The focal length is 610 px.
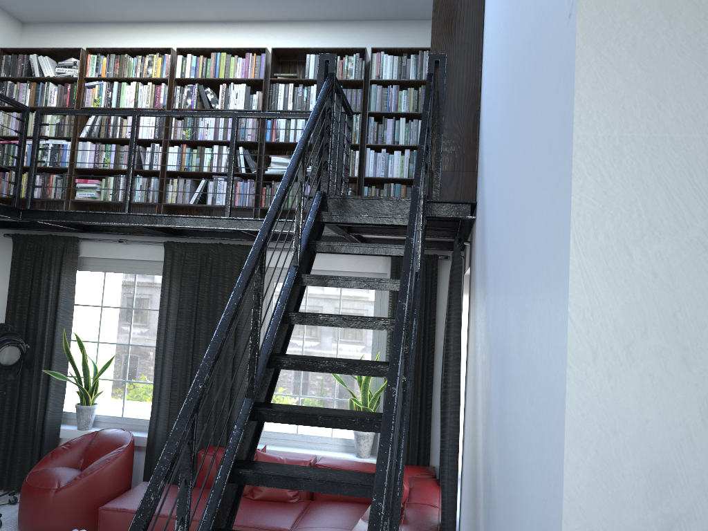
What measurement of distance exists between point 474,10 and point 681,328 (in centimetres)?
311

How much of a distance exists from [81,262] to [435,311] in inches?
136

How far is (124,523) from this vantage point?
4405 mm

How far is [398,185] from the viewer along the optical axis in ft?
17.1

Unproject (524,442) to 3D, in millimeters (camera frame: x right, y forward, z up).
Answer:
(297, 1067, -352)

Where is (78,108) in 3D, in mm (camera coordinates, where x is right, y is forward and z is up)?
(-2582, 5742, 1244)

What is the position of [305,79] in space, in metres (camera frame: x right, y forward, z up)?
(-0.42, 5.40, 1.43)

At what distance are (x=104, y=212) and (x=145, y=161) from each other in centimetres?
94

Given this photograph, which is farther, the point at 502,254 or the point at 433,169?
the point at 433,169

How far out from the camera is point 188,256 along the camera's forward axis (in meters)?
5.58

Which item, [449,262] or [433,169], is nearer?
[433,169]

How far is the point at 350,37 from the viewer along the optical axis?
5.68m

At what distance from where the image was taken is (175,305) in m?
5.56

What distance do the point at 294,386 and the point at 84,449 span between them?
1852mm

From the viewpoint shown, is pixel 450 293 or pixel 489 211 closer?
pixel 489 211

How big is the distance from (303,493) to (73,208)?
10.7ft

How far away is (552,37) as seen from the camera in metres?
0.97

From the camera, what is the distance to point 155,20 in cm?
594

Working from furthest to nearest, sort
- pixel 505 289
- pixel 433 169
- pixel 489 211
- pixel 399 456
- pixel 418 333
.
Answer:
pixel 418 333
pixel 433 169
pixel 489 211
pixel 399 456
pixel 505 289

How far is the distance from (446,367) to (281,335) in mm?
1379

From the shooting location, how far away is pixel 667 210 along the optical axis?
2.43ft

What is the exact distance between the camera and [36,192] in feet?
18.7

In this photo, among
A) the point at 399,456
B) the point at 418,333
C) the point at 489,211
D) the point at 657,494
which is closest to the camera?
the point at 657,494
